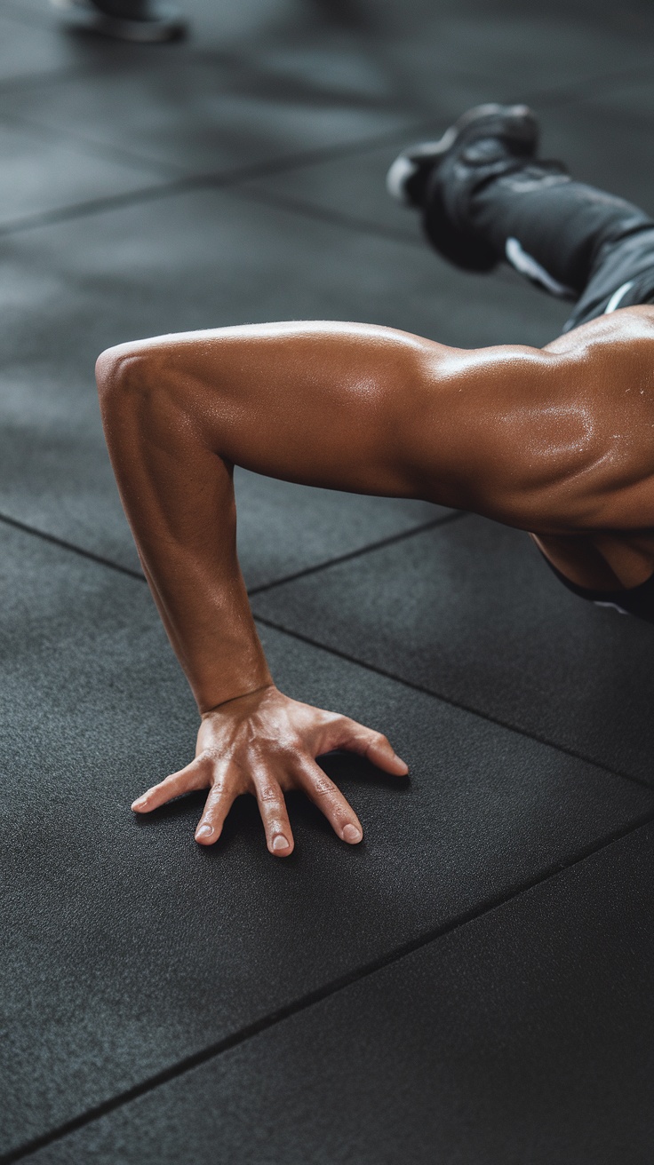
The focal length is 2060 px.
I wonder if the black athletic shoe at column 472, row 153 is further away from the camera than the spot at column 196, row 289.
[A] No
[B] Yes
[A]
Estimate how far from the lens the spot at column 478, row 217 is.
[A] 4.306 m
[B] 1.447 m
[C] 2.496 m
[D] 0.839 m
[C]
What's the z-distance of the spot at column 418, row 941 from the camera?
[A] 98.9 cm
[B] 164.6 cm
[B]
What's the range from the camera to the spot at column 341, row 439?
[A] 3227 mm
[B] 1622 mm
[B]
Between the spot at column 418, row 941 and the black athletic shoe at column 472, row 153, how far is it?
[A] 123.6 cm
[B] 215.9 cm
[A]
